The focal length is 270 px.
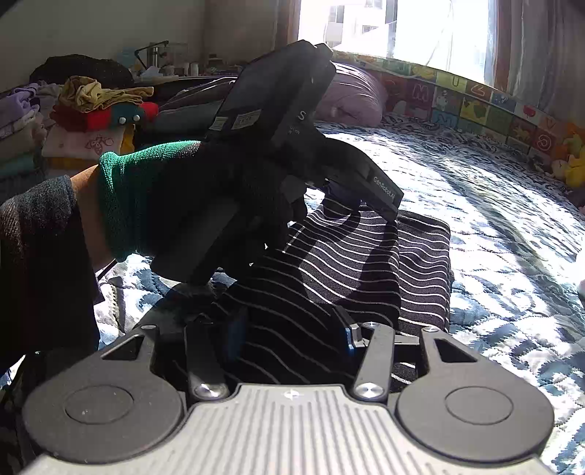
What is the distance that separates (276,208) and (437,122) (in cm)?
167.3

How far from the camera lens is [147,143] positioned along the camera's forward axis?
47.5 cm

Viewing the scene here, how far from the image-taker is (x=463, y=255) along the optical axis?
310 mm

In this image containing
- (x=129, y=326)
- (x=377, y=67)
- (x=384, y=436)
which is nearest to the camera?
(x=384, y=436)

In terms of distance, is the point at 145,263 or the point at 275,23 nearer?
the point at 145,263

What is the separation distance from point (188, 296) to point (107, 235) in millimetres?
86

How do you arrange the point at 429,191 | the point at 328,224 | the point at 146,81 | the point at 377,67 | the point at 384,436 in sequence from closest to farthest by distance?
the point at 384,436 < the point at 328,224 < the point at 429,191 < the point at 146,81 < the point at 377,67

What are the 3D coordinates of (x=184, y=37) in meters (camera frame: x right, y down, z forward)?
(-0.807, -1.615, 1.525)

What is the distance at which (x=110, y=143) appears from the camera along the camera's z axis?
0.40 metres

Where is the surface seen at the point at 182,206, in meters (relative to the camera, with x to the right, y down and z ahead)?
(-0.067, -0.025, 0.162)

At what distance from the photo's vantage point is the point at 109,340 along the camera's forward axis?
0.16 m

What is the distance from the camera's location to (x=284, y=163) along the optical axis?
0.18m

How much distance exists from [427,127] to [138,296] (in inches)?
68.23

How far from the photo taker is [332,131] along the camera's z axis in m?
0.99

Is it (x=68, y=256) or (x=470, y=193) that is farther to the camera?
(x=470, y=193)

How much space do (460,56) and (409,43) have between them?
0.33 metres

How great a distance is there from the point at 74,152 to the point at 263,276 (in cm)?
44.1

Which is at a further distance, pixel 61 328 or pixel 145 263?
pixel 145 263

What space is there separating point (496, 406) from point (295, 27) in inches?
82.24

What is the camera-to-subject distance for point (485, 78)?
111.6 cm

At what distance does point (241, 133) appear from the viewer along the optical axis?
0.16 metres

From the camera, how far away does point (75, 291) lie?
0.410ft

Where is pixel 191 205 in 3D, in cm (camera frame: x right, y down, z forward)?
(-6.2, -2.6, 16.4)
